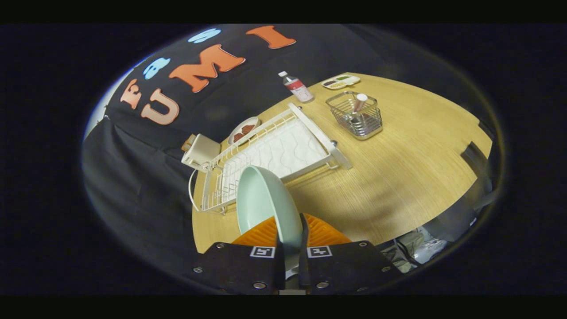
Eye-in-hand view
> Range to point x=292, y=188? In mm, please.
It's roughly 316 mm from the lens.
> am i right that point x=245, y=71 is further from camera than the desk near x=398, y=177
yes
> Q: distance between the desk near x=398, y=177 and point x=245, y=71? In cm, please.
My estimate is 73.0 cm.
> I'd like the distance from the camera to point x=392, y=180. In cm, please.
Around 19.4 cm.
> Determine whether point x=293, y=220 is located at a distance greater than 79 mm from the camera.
yes
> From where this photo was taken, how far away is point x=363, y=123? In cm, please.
25.6 cm from the camera.
